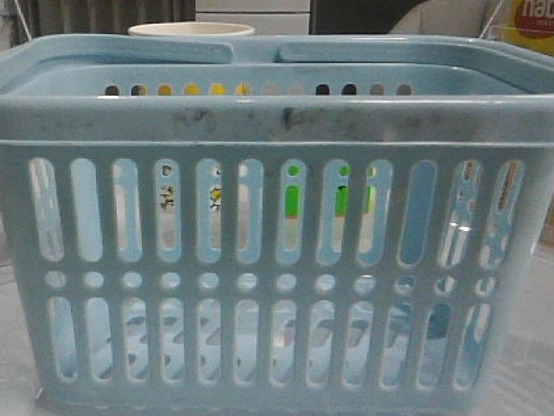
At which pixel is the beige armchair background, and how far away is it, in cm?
(474, 16), 163.0 cm
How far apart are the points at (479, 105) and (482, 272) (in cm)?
8.9
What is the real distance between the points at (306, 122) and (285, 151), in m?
0.03
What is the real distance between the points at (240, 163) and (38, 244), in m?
0.11
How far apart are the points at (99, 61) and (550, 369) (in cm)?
36.7
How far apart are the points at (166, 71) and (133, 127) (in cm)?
21.7
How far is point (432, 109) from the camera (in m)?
0.26
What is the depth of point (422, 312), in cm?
32.1
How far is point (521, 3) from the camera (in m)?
0.63
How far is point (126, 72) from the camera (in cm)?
46.6
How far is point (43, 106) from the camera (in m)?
0.26
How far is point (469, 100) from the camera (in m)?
0.26
